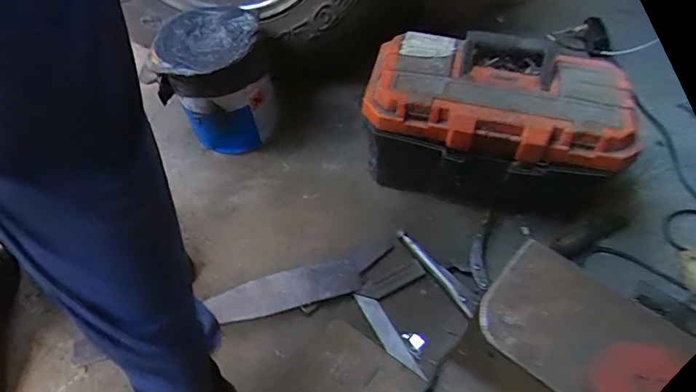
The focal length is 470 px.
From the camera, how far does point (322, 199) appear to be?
0.83 m

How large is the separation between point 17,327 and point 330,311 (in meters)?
0.44

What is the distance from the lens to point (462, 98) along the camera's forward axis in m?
0.68

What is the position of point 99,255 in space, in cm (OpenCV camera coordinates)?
(-15.3, 3.7, 29.1)

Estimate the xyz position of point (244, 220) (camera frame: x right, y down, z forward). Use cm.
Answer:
(-17.5, 4.1, 79.7)

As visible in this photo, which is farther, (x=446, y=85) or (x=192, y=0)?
(x=192, y=0)

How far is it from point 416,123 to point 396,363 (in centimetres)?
33.6

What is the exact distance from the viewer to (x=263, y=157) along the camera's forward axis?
34.90 inches

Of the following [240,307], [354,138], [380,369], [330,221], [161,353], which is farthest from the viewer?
[354,138]

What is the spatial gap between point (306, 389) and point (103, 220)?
16.40 inches

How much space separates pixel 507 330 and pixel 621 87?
1.578ft

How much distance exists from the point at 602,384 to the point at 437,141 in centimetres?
38.6

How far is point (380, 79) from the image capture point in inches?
28.31

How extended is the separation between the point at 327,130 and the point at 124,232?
2.114 ft

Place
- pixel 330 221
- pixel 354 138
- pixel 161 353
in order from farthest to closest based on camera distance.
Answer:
pixel 354 138 > pixel 330 221 > pixel 161 353

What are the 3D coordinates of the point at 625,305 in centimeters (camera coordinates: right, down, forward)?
(26.2, 10.4, 44.7)

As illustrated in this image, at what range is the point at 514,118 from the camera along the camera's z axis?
2.190ft

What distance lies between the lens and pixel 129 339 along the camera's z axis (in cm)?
34.6

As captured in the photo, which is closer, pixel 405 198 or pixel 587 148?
pixel 587 148

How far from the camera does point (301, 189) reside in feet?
2.76

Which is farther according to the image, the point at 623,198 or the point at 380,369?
the point at 623,198

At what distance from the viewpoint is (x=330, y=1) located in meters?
0.78

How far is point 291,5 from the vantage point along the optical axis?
2.701 ft
